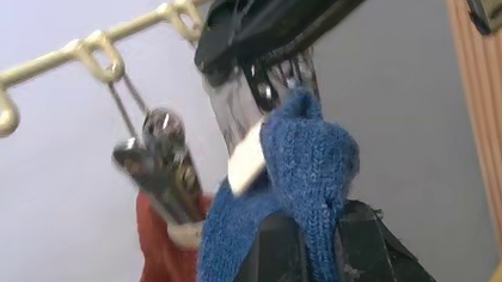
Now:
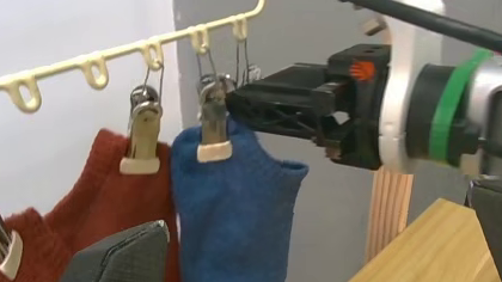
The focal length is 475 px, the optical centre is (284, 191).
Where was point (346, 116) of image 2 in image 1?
moved
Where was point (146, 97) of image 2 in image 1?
moved
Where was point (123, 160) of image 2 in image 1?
moved
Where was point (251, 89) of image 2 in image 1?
moved
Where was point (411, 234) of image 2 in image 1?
out of view
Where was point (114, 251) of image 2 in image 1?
on the gripper
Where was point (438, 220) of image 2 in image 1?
out of view
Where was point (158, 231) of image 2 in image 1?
on the gripper
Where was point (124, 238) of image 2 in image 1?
on the gripper
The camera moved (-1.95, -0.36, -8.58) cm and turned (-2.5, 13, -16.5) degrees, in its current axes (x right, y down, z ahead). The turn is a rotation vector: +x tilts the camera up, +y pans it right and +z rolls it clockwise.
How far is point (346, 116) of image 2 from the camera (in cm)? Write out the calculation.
Match in image 1: it moved, so can't triangulate
Estimated depth ≈ 22.5 cm
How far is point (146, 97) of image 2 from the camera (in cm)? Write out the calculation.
Match in image 1: it moved, so can't triangulate
Estimated depth ≈ 21.3 cm
